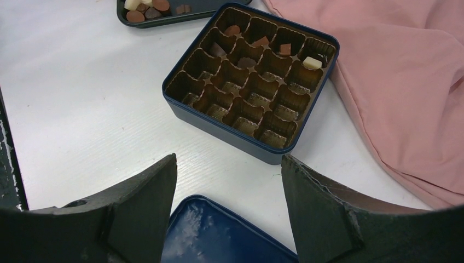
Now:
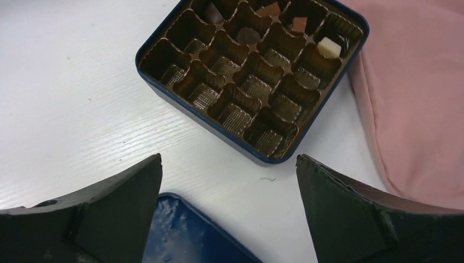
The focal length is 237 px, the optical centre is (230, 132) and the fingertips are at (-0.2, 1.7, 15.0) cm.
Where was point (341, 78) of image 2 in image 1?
[325, 82]
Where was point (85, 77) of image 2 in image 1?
[118, 111]
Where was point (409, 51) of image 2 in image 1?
[376, 58]
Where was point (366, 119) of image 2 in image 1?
[353, 114]
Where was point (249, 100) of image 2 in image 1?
[254, 110]
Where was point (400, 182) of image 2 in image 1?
[392, 162]
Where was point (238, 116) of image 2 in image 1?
[247, 126]
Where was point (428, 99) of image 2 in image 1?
[400, 93]
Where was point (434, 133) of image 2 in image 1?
[411, 119]
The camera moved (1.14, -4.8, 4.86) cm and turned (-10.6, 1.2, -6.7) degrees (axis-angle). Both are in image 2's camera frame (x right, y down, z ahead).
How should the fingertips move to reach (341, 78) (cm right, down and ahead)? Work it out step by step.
Same point in image 1: (325, 82)
Lens distortion: small
Without the rotation = (325, 82) rotated by (10.6, -1.2, 6.7) degrees = (332, 47)
Disparity in y = 47 − 78 = -31 px
Pixels from centre = 47 − 132 = -85 px
Depth = (focal length × move down − pixels from centre × move ahead) ÷ disparity = (237 × (-4.8) − (-85) × 4.86) ÷ (-31) = (-1137.6 − (-413.1)) ÷ (-31) = -724.5 ÷ (-31) = 23.4 cm
Right of the camera = (x − centre x) × depth ÷ focal length = (341 − 230) × 23.4 ÷ 237 = 11.0 cm
Down from the camera = (y − centre y) × depth ÷ focal length = (78 − 132) × 23.4 ÷ 237 = -5.3 cm
Offset = (right, down, depth) − fingertips = (11.0, -5.3, 23.4) − (-0.2, 1.7, 15.0) = (11.2, -7.0, 8.4) cm
If I closed now, would that point be between the fingertips? no
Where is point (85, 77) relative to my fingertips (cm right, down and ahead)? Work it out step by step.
Same point in image 1: (118, 111)
Lens distortion: small
Without the rotation = (118, 111) rotated by (10.6, -1.2, 6.7) degrees = (113, 51)
Disparity in x = 113 − 85 = 28 px
Pixels from centre = 113 − 230 = -117 px
Depth = (focal length × move right − pixels from centre × move ahead) ÷ disparity = (237 × 1.14 − (-117) × 4.86) ÷ 28 = (270.18 − (-568.62)) ÷ 28 = 838.8 ÷ 28 = 30.0 cm
Right of the camera ≈ -18.5 cm
Down from the camera ≈ -7.0 cm
Offset = (right, down, depth) − fingertips = (-18.5, -7.0, 30.0) − (-0.2, 1.7, 15.0) = (-18.3, -8.7, 15.0) cm
If I closed now, would that point be between the fingertips? no
